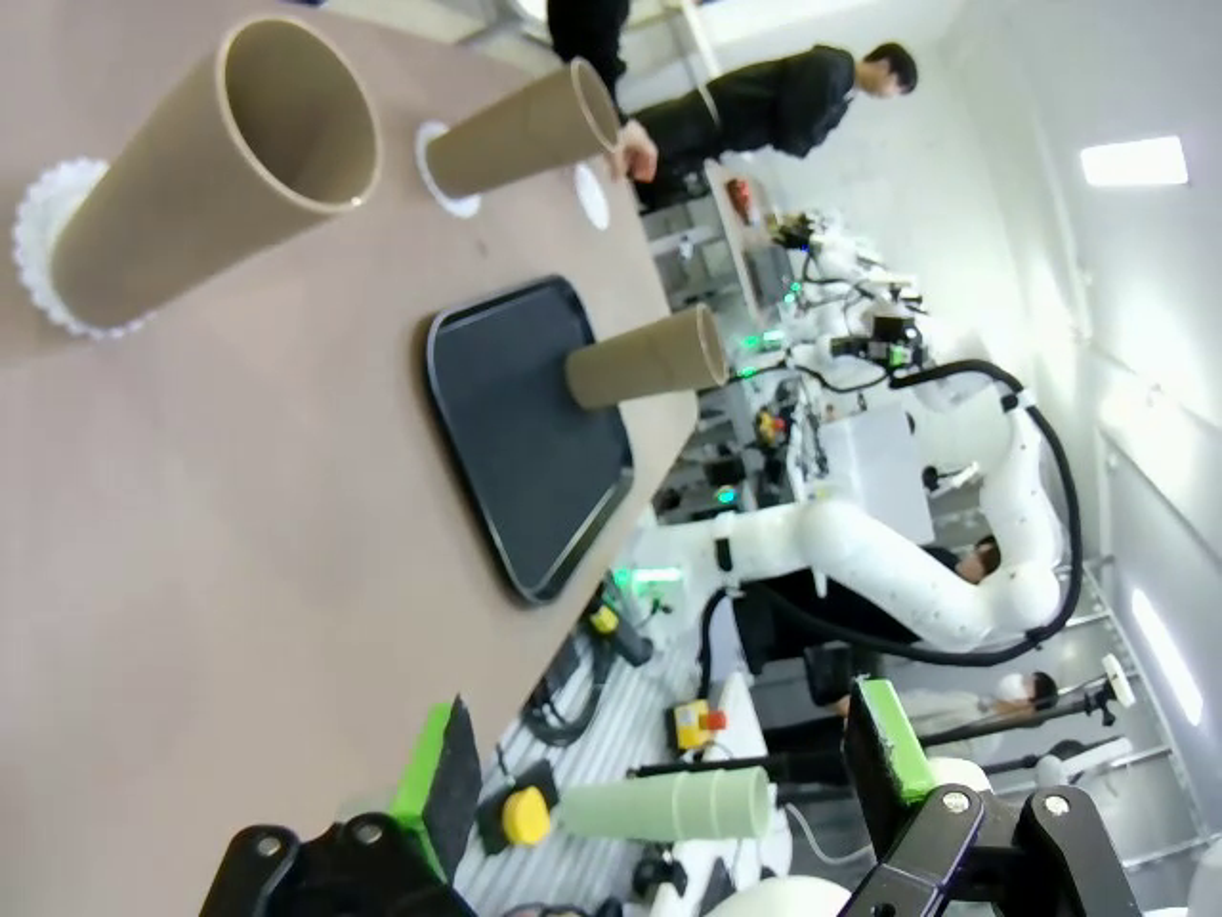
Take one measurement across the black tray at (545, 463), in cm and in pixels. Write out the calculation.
Real size ≈ 26.1 cm
Edges: (489, 300), (578, 561)
Size in pixels = √((578 − 489)² + (561 − 300)²) = 276 px
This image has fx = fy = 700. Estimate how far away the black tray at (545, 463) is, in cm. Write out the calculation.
Depth = focal length × real size ÷ size in pixels = 700 × 26.1 ÷ 276 = 66.2 cm
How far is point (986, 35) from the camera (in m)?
3.426
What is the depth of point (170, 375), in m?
0.311
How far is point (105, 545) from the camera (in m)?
0.259
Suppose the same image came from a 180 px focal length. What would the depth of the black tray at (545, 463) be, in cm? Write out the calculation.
Depth = focal length × real size ÷ size in pixels = 180 × 26.1 ÷ 276 = 17.0 cm
